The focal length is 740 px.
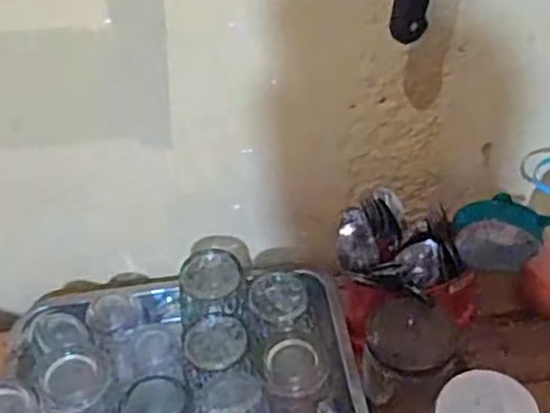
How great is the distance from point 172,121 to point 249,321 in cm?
19.8

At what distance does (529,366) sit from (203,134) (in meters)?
0.417

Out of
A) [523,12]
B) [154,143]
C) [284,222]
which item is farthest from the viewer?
[284,222]

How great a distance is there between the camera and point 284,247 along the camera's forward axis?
0.815 meters

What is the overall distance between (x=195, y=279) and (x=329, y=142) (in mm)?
188

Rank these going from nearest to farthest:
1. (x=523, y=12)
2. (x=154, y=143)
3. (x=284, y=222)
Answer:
1. (x=523, y=12)
2. (x=154, y=143)
3. (x=284, y=222)

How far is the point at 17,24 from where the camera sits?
0.612m

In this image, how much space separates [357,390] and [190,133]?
29.6 cm

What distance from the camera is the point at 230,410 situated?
0.607m

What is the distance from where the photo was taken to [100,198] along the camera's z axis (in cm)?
76.6

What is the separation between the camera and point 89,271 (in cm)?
83.7

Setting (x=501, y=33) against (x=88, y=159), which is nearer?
(x=501, y=33)

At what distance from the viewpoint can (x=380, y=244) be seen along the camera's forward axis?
73.6 centimetres

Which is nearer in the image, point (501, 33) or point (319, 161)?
point (501, 33)

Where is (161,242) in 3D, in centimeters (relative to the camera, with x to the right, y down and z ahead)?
(-12.2, 3.9, 80.6)

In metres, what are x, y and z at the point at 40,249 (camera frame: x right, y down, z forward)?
(-0.256, 0.047, 0.822)

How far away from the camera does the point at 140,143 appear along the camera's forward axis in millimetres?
711

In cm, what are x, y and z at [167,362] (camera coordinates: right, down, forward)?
(-10.1, 14.7, 70.4)

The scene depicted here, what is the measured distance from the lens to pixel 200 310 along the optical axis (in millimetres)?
708

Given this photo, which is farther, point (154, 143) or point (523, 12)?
point (154, 143)

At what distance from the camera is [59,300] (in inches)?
32.27

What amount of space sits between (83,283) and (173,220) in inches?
5.72

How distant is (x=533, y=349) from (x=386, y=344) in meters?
0.218
